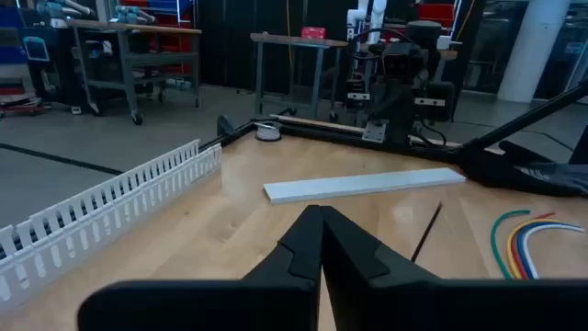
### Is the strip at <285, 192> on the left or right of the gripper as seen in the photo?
left

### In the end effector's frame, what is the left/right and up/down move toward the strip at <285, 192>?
left: 3 centimetres; down: 14 centimetres

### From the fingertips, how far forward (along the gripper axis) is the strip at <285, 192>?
33 centimetres

